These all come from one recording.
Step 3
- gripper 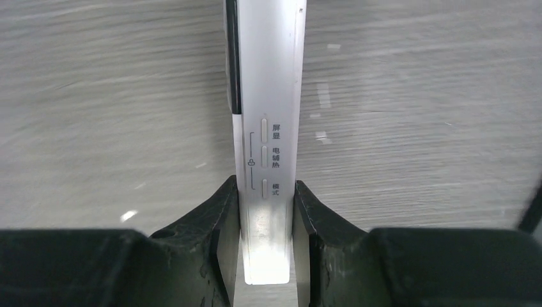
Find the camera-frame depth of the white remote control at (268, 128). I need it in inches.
about 4.1 in
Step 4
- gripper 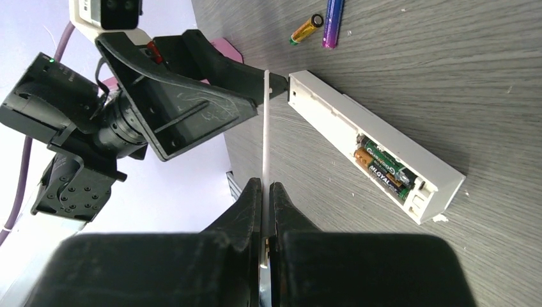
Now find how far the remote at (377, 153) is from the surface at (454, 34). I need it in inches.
about 2.8 in
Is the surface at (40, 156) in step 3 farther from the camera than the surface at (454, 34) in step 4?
yes
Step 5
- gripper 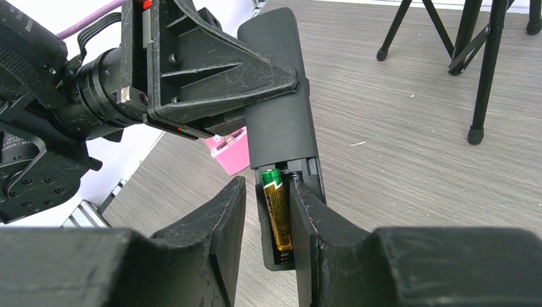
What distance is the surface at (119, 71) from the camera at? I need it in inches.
about 7.3 in
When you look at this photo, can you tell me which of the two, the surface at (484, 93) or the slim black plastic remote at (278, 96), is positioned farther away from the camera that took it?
the surface at (484, 93)
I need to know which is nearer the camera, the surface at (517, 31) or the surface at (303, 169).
the surface at (303, 169)
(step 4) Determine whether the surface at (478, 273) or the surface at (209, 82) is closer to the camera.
the surface at (478, 273)
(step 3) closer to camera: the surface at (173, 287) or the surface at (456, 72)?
the surface at (173, 287)
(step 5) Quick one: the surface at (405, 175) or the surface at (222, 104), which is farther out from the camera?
the surface at (405, 175)
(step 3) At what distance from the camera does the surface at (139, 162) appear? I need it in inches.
about 6.9 in
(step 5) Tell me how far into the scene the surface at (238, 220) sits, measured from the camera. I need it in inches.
about 4.3 in
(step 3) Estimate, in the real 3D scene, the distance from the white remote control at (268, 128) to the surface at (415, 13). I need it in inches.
about 4.0 in
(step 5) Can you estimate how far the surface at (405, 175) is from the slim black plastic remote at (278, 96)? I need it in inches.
about 12.8 in
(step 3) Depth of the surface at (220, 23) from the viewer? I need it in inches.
about 5.5 in
